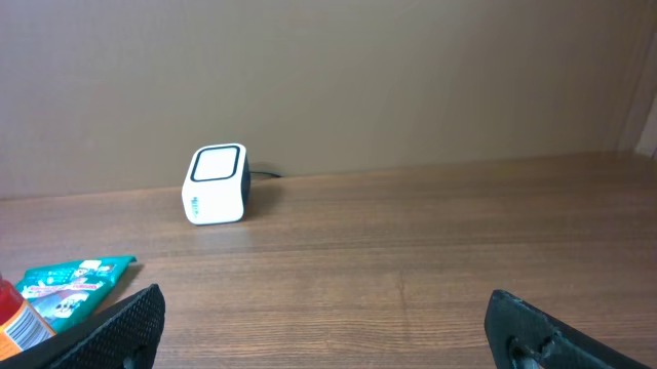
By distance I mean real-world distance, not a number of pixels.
The distance separating the spot at pixel (540, 211) and the spot at pixel (65, 283) is roughly 0.609m.
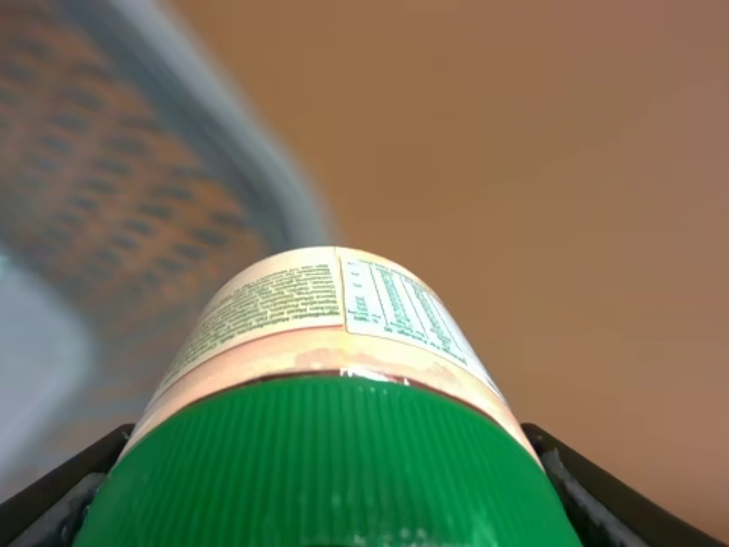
The distance separating the spot at pixel (544, 313) and the spot at pixel (362, 271) is roughly 0.574m.
